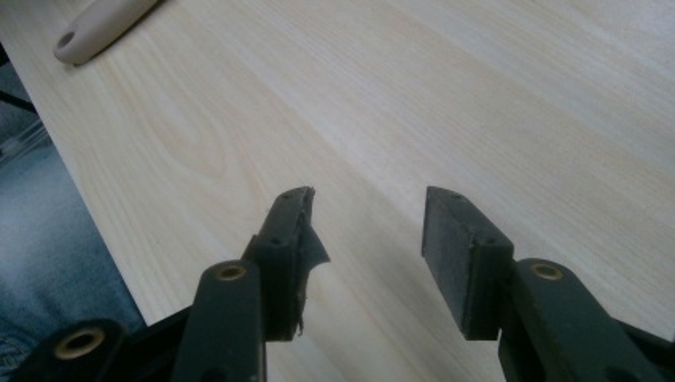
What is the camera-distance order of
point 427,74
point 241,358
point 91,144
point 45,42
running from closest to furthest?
point 241,358 < point 427,74 < point 91,144 < point 45,42

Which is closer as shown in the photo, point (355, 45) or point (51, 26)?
point (355, 45)

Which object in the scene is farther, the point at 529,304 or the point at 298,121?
the point at 298,121

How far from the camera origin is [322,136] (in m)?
0.17

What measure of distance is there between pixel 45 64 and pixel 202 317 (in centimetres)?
26.6

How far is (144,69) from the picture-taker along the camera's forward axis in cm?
21.1

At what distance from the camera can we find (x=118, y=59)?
218mm

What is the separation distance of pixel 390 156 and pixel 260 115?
0.07 metres

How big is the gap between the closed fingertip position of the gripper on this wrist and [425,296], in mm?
48

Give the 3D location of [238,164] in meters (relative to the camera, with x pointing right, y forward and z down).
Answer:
(-0.049, 0.172, -0.013)

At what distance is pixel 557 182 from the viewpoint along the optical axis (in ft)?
0.46

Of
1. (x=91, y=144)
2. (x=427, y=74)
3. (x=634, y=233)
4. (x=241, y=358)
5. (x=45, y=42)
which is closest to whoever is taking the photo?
(x=241, y=358)

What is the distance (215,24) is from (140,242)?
138 mm

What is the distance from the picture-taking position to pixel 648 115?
0.473 ft

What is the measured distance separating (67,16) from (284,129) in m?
0.20

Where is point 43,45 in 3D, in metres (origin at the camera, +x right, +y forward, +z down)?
(-0.203, 0.238, -0.101)

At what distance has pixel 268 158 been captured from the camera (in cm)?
17.0

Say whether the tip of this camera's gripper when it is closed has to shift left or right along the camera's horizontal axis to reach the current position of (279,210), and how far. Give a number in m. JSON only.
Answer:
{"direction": "left", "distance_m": 0.024}

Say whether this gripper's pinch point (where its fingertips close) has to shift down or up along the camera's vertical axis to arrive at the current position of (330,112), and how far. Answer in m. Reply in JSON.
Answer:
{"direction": "up", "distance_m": 0.046}

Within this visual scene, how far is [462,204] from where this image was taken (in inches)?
3.53

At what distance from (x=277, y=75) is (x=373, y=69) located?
5.2cm

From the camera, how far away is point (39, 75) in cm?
22.7

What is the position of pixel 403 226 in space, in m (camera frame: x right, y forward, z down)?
(0.028, 0.146, 0.015)

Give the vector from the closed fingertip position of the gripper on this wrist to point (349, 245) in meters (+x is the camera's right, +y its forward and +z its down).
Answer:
(-0.004, 0.035, 0.017)

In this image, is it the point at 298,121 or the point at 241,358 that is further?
the point at 298,121

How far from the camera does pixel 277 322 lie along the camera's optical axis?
75 mm

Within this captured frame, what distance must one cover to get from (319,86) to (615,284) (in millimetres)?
152
